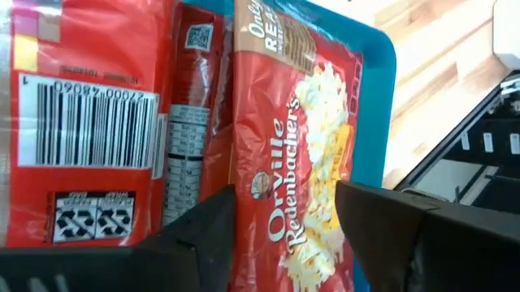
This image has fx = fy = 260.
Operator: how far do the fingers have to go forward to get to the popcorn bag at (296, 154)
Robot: 0.007 m
